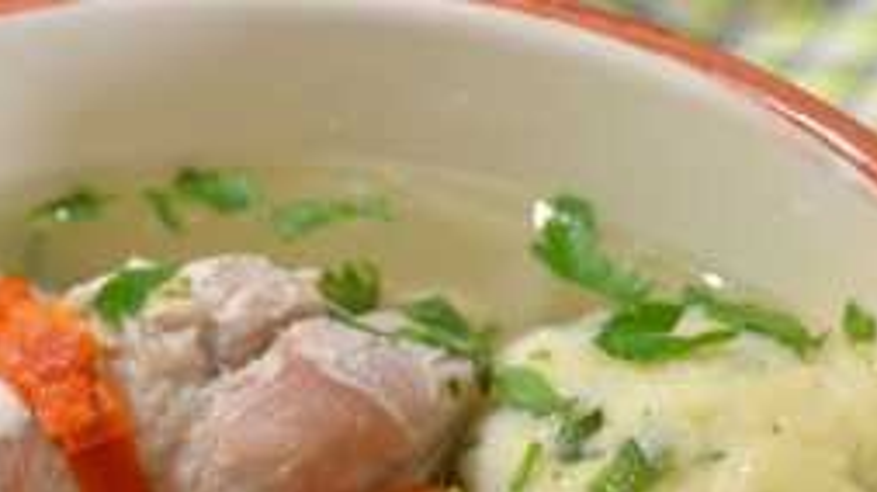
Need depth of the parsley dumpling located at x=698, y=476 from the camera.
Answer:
31.3 cm
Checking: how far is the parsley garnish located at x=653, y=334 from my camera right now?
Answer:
32.6 cm
